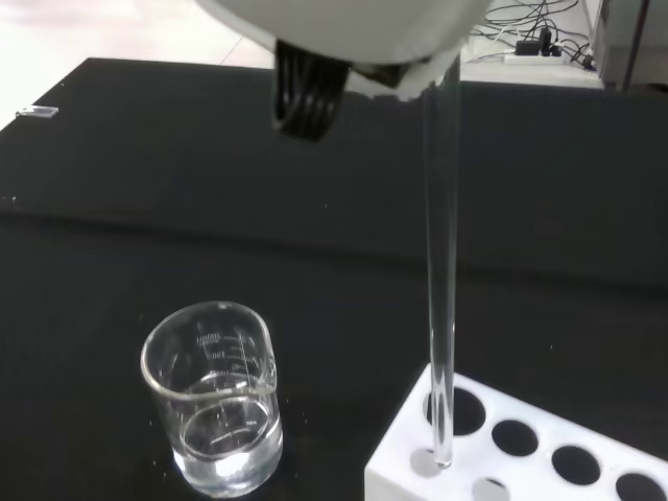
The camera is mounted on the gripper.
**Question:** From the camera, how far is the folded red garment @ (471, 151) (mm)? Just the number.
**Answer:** can't see any folded red garment

